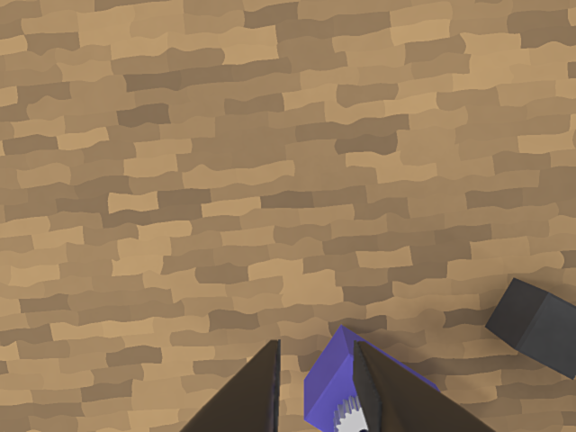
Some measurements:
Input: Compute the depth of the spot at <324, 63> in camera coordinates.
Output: 19.9 cm
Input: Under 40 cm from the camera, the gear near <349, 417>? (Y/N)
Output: Y
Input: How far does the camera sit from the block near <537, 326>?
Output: 17.3 cm
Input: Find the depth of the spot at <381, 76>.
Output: 19.8 cm
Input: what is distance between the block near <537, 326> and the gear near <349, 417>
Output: 9.8 cm
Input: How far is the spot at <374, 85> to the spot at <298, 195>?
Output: 7.2 cm
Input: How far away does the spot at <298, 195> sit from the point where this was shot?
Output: 20.5 cm
